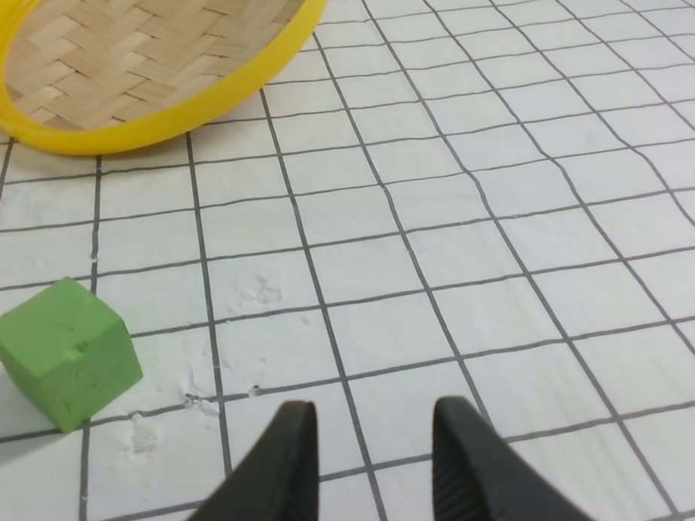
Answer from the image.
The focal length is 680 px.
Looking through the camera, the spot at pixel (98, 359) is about 9.4 inches away.
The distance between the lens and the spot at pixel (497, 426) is 9.8 inches.
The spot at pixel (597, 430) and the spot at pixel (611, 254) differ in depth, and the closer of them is the spot at pixel (597, 430).
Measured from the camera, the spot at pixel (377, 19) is 20.1 inches away.
